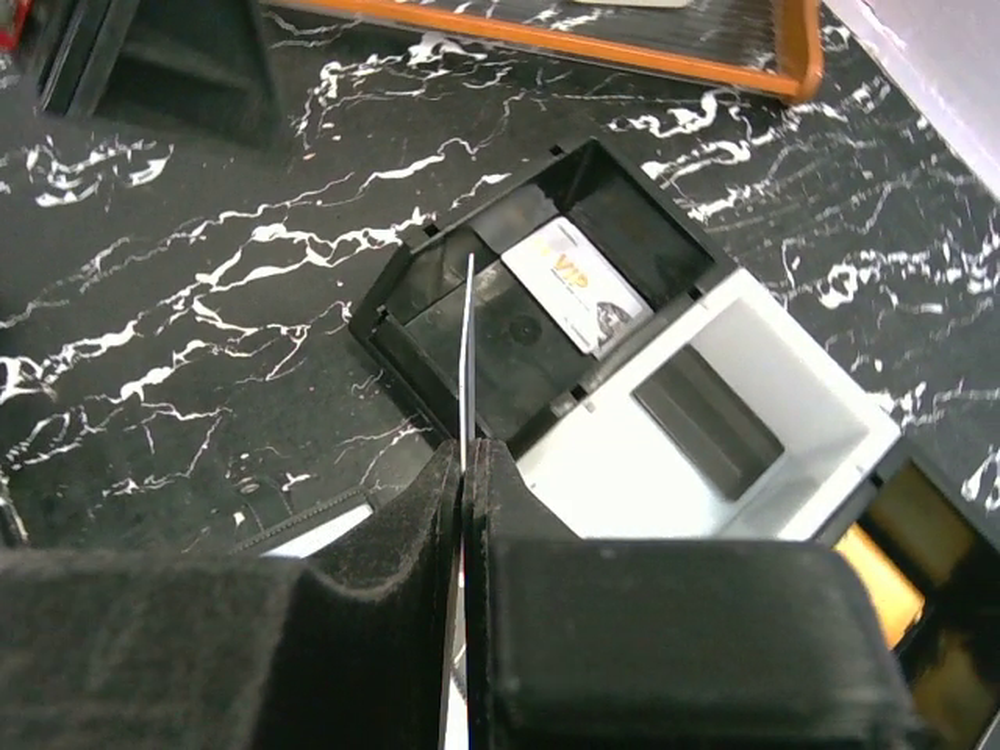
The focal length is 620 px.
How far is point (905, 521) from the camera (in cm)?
34.3
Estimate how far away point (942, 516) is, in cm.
32.4
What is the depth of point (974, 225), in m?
0.476
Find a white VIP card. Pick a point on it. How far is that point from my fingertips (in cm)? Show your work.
Where the fingertips would meet: at (467, 450), depth ≈ 14.9 cm
White VIP card: at (567, 274), depth ≈ 40.3 cm
Forward = object depth − fingertip depth = 40.3 − 14.9 = 25.4 cm
Right of the fingertips ≈ 5.2 cm
Down from the fingertips ≈ -8.7 cm
Distance = √(forward² + right² + down²) = √(25.4² + 5.2² + (-8.7)²) = 27.3 cm
